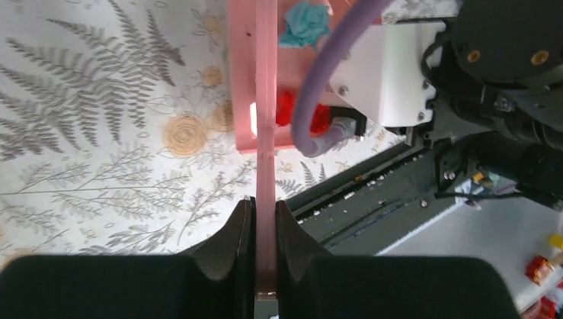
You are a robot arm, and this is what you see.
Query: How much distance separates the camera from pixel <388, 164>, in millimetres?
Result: About 431 millimetres.
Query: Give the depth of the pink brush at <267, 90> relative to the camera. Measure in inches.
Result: Depth: 5.2 inches.
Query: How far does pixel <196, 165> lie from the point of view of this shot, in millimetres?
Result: That's 310 millimetres.
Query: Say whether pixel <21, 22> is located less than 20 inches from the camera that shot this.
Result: yep
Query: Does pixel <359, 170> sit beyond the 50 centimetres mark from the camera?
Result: nope
